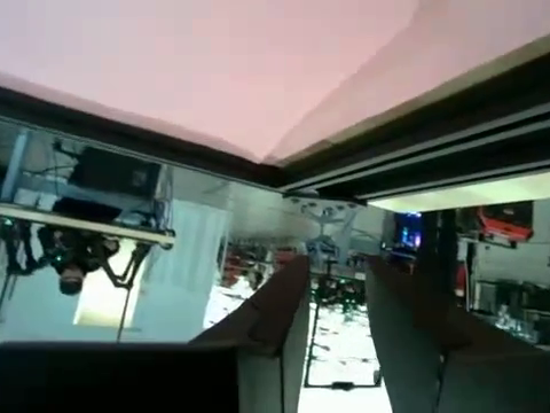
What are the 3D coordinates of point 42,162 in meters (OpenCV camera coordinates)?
(-1.694, -0.322, 2.852)

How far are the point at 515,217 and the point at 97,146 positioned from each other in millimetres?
2516

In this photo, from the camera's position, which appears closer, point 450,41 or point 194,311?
point 450,41

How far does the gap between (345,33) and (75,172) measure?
302.1 centimetres

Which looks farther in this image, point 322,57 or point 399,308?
point 322,57

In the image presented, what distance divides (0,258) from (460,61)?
3888 mm

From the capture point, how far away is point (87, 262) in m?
3.342

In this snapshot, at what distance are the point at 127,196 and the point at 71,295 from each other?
1218 millimetres

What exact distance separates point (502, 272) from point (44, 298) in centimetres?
390.5

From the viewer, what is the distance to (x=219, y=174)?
32.3 centimetres

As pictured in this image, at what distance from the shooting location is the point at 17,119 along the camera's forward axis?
0.279 meters

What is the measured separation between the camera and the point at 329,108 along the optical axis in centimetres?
20.2

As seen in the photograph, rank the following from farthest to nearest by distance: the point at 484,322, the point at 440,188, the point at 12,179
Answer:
the point at 12,179
the point at 440,188
the point at 484,322

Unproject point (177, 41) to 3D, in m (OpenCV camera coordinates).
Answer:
(-0.043, -0.072, 0.167)

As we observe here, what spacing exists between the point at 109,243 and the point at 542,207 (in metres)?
3.556

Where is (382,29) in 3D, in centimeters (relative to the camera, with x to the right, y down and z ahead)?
(3.9, -6.5, 13.3)

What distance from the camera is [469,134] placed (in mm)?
170

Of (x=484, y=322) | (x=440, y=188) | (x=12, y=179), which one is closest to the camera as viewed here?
(x=484, y=322)

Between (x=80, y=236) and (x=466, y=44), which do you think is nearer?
(x=466, y=44)

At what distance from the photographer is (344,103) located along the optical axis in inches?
7.63

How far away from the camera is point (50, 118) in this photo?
11.14 inches

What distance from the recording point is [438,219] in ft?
9.045

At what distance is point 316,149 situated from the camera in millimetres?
268
